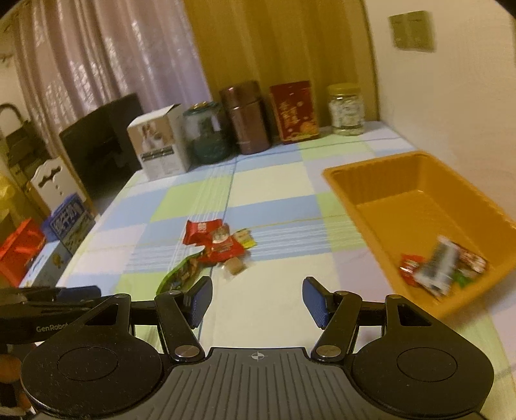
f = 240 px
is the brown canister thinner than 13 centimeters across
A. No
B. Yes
B
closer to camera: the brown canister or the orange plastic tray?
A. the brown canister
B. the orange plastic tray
B
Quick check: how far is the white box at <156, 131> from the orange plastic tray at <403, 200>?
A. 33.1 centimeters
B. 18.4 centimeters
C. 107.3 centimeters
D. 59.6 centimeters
D
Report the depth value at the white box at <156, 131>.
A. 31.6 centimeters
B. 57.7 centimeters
B
